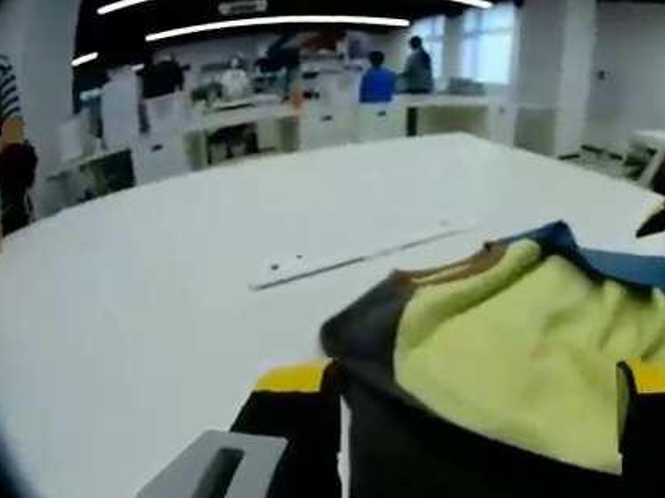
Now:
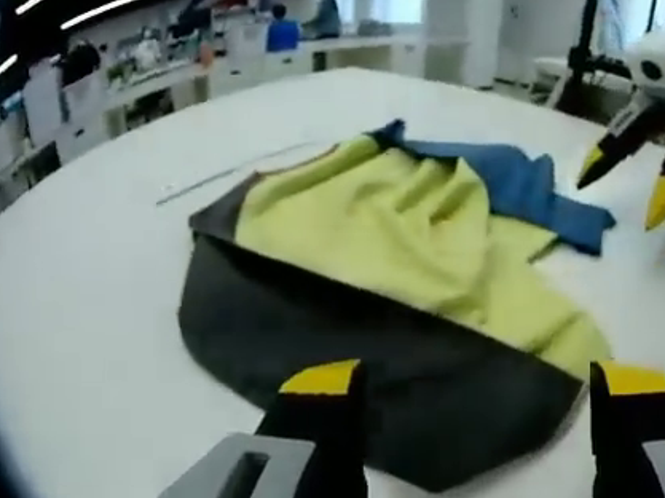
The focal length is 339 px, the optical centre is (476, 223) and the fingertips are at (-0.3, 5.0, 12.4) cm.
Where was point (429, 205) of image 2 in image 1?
[627, 343]
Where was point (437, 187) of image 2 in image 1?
[628, 319]
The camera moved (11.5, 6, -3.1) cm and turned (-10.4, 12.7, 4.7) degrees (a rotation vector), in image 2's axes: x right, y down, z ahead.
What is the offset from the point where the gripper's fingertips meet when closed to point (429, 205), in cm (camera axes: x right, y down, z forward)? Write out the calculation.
Match in image 1: (627, 343)
Lens distortion: too large to triangulate
Depth ≈ 31.2 cm
Right of the camera = (x − centre x) × depth ÷ focal length = (429 − 476) × 31.2 ÷ 339 = -4.3 cm
Down from the camera = (y − centre y) × depth ÷ focal length = (205 − 223) × 31.2 ÷ 339 = -1.7 cm
From the fingertips = (right, down, depth) − fingertips = (-4.3, -1.7, 31.2) − (-0.3, 5.0, 12.4) = (-4.0, -6.7, 18.8) cm
Between the fingers? no
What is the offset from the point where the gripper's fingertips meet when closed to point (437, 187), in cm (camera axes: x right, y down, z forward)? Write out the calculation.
Match in image 1: (628, 319)
Lens distortion: too large to triangulate
Depth ≈ 33.6 cm
Right of the camera = (x − centre x) × depth ÷ focal length = (437 − 476) × 33.6 ÷ 339 = -3.9 cm
Down from the camera = (y − centre y) × depth ÷ focal length = (187 − 223) × 33.6 ÷ 339 = -3.6 cm
From the fingertips = (right, down, depth) − fingertips = (-3.9, -3.6, 33.6) − (-0.3, 5.0, 12.4) = (-3.6, -8.6, 21.2) cm
Between the fingers? no
